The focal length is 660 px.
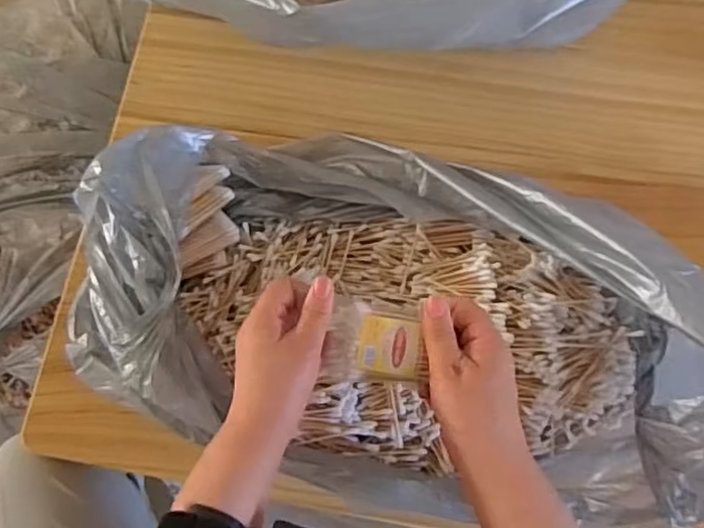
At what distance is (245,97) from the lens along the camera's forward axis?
2.337 feet

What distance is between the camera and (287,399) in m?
0.440

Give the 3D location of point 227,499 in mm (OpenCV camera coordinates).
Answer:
(-78, 146, 400)

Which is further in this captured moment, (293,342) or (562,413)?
(562,413)

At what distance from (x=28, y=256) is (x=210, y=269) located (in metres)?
0.441

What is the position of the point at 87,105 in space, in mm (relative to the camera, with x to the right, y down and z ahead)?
(-457, -273, 1118)

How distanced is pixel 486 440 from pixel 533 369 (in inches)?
5.27

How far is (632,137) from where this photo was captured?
28.81 inches

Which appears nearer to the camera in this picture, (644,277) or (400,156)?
(644,277)

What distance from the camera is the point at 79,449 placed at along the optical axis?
58.7cm

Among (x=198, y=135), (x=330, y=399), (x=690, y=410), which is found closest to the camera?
(x=690, y=410)

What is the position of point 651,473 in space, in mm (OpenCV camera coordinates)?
(217, 154, 501)

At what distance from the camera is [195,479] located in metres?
0.408

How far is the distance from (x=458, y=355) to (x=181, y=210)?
27.4cm

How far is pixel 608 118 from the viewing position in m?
0.741

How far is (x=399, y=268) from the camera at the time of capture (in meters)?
0.633

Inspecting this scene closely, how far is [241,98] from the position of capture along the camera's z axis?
2.331 feet

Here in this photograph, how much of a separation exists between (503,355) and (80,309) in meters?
0.360

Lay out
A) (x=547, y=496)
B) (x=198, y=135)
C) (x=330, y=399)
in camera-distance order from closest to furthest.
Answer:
(x=547, y=496), (x=330, y=399), (x=198, y=135)

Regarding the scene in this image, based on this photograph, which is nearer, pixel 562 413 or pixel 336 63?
pixel 562 413

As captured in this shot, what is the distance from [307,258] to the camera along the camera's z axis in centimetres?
63.7

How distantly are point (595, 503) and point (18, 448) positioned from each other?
0.500 meters

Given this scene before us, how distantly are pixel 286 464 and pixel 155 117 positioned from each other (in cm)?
39.4
